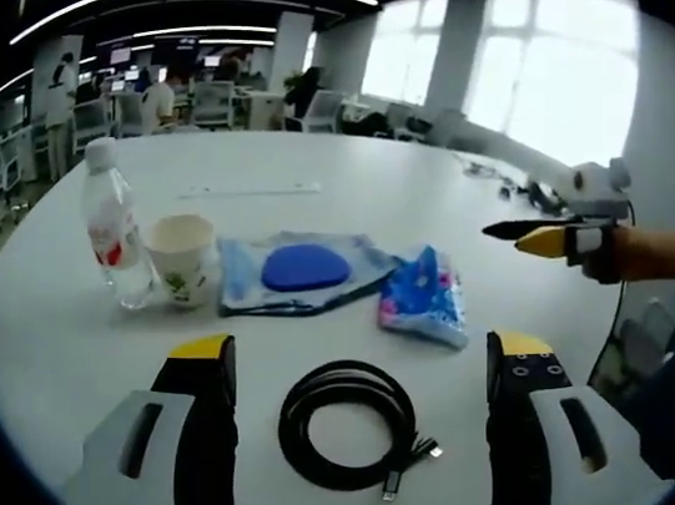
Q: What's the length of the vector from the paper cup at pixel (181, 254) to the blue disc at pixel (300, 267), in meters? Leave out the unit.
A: 0.147
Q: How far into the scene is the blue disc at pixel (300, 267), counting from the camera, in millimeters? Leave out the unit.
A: 313
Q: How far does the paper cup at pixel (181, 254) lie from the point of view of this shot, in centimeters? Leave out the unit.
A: 19.7
